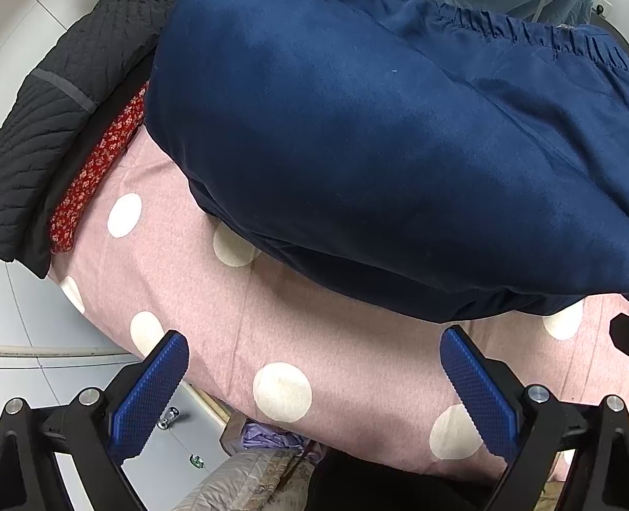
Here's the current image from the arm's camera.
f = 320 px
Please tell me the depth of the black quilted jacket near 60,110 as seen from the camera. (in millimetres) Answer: Roughly 305 millimetres
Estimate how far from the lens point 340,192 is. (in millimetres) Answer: Roughly 119 millimetres
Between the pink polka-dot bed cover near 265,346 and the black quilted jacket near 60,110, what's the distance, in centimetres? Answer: Roughly 43.3 centimetres
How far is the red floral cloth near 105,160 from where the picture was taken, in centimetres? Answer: Roughly 41.6 centimetres
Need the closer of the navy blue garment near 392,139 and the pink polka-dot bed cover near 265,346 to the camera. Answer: The navy blue garment
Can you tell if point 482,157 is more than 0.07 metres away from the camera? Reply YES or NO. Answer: YES
